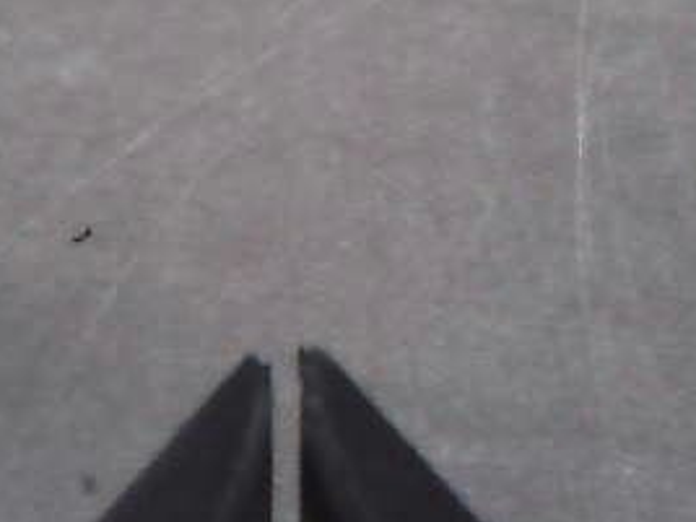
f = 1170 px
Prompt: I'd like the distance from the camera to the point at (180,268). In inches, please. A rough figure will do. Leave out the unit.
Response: 12

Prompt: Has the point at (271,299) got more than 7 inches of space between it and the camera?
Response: Yes.

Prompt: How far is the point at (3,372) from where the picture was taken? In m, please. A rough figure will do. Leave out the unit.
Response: 0.27

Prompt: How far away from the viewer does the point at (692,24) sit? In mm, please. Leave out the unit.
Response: 454

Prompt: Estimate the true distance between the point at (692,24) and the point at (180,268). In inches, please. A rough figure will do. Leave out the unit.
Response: 10

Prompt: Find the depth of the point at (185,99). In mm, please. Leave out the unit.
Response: 366

